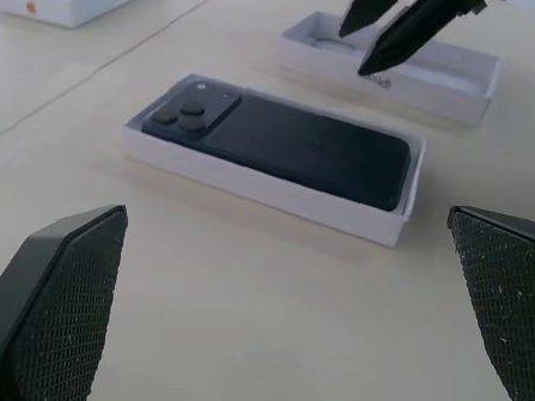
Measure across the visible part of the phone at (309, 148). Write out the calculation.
Physical size ≈ 15.3 cm
Edge pixels: (163, 102), (405, 179)
Size in the image = √((405 − 163)² + (179 − 102)²) = 254 px
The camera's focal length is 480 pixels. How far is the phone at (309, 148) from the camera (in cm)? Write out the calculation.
Distance = focal length × physical size ÷ size in the image = 480 × 15.3 ÷ 254 = 28.9 cm
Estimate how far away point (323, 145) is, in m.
0.279
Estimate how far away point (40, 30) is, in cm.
42.7
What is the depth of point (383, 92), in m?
0.386
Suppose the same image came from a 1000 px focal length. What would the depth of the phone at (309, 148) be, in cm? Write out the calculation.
Distance = focal length × physical size ÷ size in the image = 1000 × 15.3 ÷ 254 = 60.2 cm
